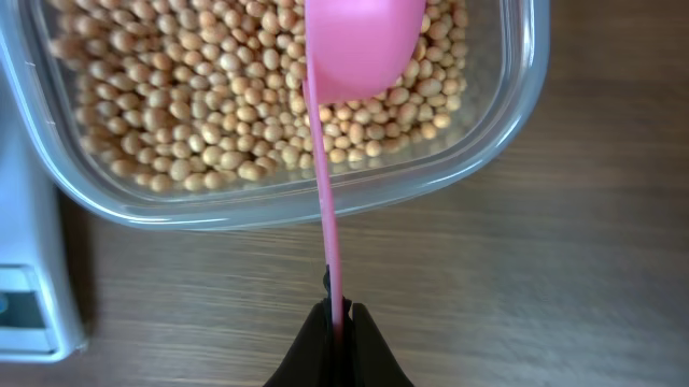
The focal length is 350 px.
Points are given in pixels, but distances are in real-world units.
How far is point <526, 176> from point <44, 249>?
Approx. 25 centimetres.

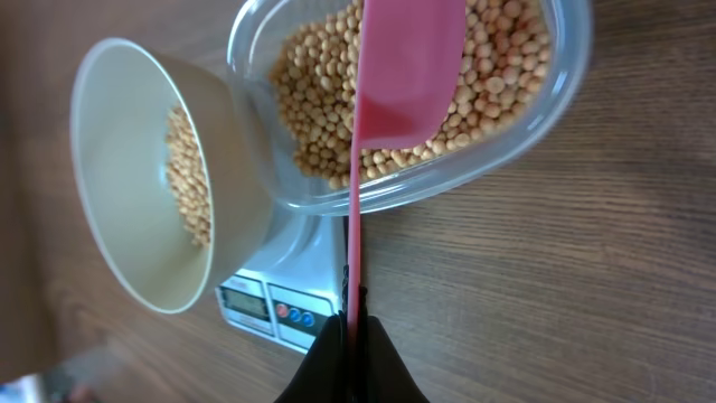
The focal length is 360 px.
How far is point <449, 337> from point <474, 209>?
Approx. 9 centimetres.

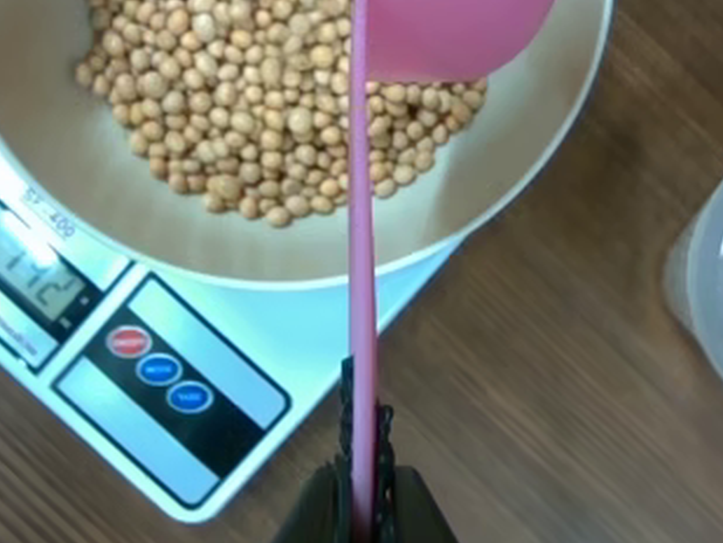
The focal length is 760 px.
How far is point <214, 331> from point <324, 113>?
Approx. 9 centimetres.

